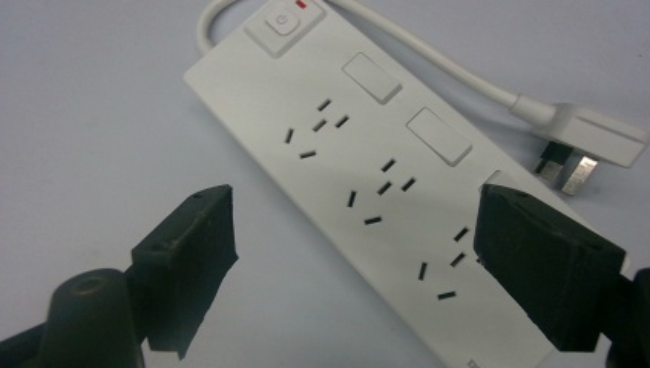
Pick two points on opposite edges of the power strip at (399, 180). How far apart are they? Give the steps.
Physical size ≈ 8.3 cm
Edge pixels: (336, 244), (461, 119)
Size in the image = √((461 - 336)² + (244 - 119)²) = 177 px
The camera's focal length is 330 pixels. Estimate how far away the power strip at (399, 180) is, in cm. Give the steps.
Distance from the camera = focal length · physical size / size in the image = 330 · 8.3 / 177 = 15.5 cm
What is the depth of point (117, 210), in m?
0.192
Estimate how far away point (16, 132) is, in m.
0.213
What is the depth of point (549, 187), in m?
0.167
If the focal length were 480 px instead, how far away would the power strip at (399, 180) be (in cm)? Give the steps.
Distance from the camera = focal length · physical size / size in the image = 480 · 8.3 / 177 = 22.5 cm
